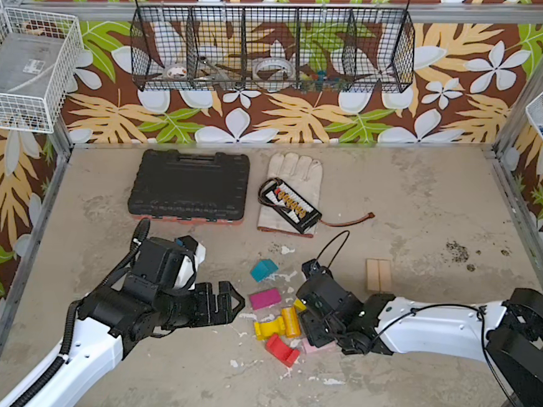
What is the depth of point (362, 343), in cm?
64.9
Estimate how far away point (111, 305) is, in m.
0.57
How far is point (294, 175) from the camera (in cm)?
115.2
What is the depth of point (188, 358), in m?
0.88
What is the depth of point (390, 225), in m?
1.07
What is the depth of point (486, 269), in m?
1.00
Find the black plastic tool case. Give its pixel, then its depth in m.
(174, 185), 1.091 m
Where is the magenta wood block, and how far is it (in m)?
(270, 297), 0.953 m
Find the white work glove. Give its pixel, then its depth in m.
(303, 175), 1.151 m
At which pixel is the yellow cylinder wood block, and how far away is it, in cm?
(261, 329), 89.0 cm
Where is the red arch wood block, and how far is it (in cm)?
(274, 345), 87.3 cm
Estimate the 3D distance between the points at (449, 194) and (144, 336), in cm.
84.3
